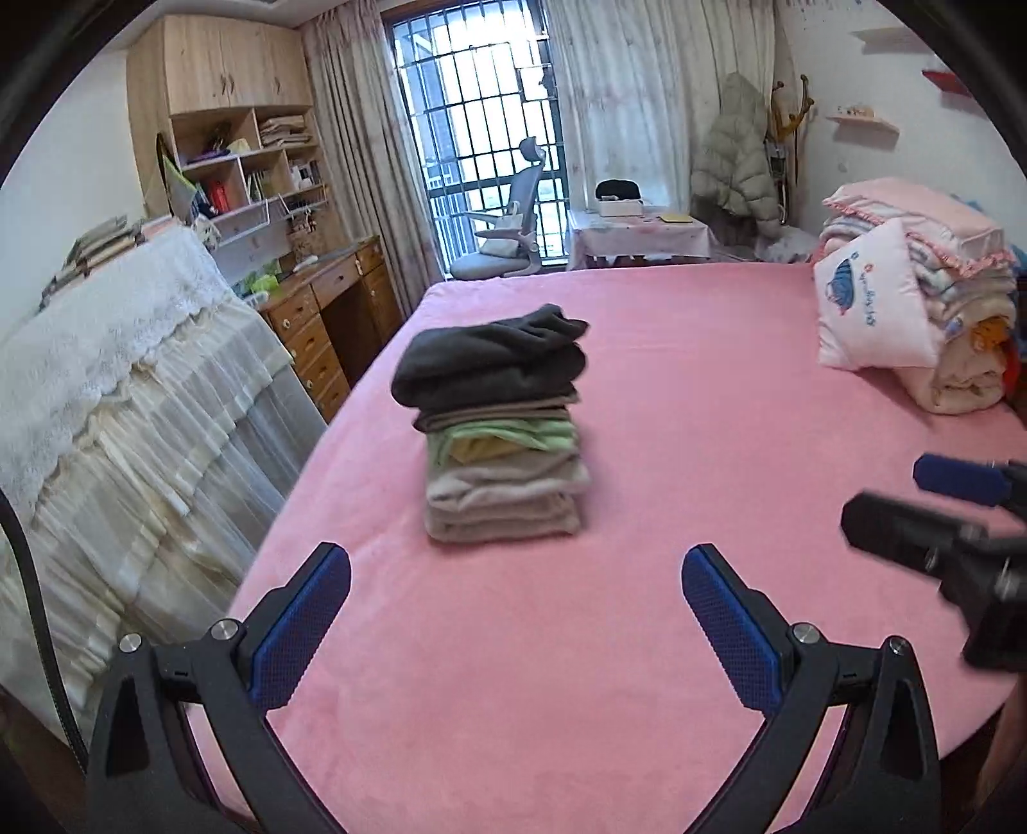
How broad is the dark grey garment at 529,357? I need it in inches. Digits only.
3.6
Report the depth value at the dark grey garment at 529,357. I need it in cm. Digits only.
43.5
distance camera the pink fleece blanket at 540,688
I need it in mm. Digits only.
387
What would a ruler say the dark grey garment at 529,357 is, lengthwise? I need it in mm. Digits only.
211
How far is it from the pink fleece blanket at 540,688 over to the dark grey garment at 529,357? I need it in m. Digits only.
0.380
